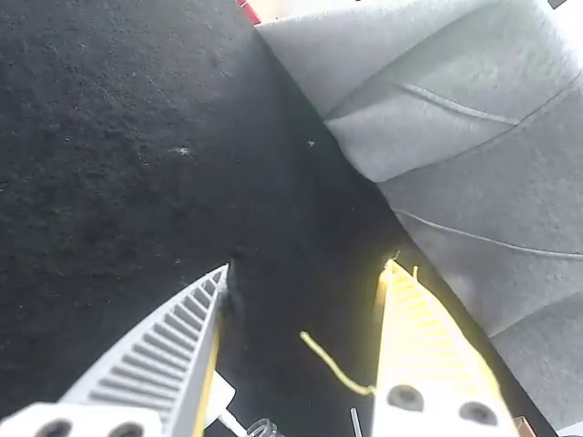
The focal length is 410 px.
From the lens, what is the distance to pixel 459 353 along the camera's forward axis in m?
0.091

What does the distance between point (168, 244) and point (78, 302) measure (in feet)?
0.198

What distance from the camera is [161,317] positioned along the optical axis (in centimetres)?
10.8

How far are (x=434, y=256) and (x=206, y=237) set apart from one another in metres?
0.291

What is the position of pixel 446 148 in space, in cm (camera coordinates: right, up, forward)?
(14.8, 5.8, 37.4)

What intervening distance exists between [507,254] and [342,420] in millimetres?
246

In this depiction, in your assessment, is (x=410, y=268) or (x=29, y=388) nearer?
(x=29, y=388)

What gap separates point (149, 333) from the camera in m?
0.101

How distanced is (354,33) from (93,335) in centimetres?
33.8

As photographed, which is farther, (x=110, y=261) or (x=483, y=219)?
(x=483, y=219)

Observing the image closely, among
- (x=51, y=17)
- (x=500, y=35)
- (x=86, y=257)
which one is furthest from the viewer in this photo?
(x=500, y=35)

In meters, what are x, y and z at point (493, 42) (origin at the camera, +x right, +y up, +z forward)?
(0.158, 0.128, 0.312)

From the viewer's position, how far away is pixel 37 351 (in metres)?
0.170

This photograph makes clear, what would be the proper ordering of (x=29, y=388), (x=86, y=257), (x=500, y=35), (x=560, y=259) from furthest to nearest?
(x=560, y=259)
(x=500, y=35)
(x=86, y=257)
(x=29, y=388)

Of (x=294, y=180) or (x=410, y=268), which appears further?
(x=410, y=268)

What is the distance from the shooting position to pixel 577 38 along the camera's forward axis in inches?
11.12

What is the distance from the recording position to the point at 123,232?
0.738ft

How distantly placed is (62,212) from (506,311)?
1.406 ft

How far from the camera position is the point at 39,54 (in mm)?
248

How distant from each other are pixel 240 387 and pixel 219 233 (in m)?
0.095

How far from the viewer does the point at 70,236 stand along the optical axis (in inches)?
8.05

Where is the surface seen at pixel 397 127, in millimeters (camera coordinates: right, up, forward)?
(107, 81, 388)

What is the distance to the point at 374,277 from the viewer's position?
1.210 feet
